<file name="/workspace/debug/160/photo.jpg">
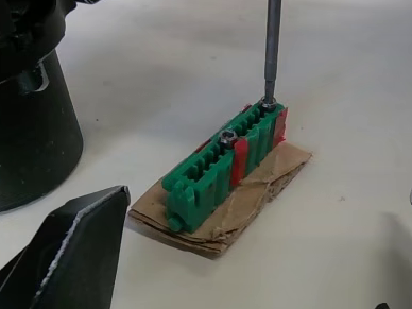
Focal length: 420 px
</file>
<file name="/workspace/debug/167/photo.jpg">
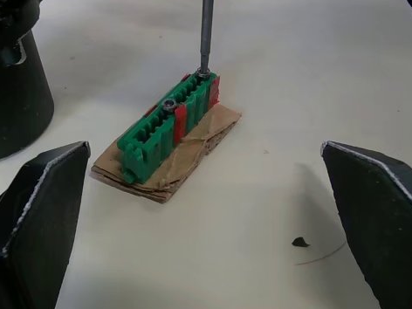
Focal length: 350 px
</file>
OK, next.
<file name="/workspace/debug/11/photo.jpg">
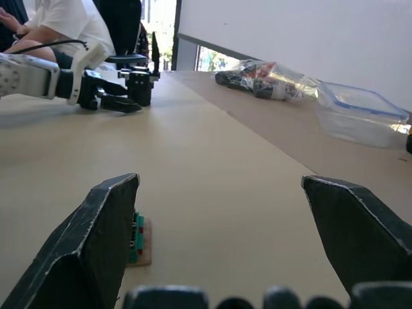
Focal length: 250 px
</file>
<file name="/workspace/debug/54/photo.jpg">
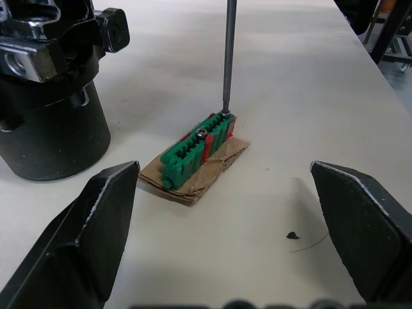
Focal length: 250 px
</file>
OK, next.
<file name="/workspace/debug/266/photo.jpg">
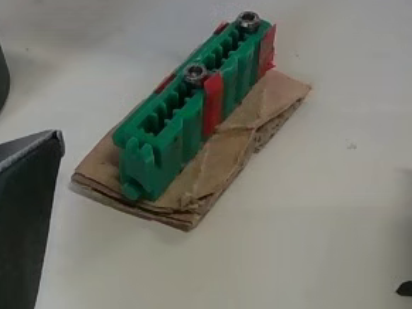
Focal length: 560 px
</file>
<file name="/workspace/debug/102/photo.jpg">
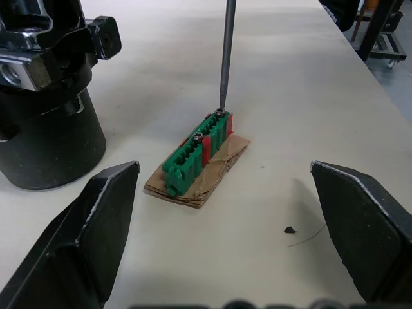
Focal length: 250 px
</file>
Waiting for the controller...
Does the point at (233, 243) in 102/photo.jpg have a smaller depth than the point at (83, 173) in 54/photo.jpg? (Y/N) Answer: Y
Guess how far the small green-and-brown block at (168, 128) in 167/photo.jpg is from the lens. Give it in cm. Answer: 10.3 cm
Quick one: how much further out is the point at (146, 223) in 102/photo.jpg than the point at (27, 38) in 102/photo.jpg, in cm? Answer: 3.1 cm
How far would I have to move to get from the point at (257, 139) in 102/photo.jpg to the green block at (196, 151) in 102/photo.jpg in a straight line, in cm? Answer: 4.2 cm
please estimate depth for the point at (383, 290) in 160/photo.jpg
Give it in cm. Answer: 9.3 cm
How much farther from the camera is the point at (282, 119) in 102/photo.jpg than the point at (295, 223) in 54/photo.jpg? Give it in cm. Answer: 4.9 cm
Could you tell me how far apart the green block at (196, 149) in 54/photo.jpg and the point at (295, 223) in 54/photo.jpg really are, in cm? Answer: 4.8 cm
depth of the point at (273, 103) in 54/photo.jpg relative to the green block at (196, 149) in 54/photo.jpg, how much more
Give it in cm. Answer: 5.1 cm
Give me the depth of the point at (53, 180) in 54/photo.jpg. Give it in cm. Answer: 11.2 cm
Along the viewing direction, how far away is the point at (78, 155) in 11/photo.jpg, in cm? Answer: 32.7 cm
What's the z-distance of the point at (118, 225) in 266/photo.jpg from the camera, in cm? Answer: 10.7 cm
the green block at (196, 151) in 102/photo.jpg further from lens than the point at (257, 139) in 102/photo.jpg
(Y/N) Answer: N
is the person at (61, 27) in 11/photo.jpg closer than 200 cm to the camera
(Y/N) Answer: Y
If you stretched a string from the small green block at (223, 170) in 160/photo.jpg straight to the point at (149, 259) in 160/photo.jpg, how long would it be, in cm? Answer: 2.8 cm
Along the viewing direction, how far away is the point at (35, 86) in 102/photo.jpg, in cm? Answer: 7.2 cm
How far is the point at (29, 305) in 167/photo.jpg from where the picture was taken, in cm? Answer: 6.2 cm
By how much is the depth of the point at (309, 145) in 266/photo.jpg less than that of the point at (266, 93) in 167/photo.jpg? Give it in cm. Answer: 2.1 cm
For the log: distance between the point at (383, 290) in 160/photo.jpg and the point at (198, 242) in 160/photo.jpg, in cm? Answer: 4.5 cm
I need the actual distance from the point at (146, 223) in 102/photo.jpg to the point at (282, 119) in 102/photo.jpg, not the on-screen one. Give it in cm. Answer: 9.5 cm
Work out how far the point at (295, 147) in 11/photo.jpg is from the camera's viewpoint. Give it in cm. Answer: 45.5 cm
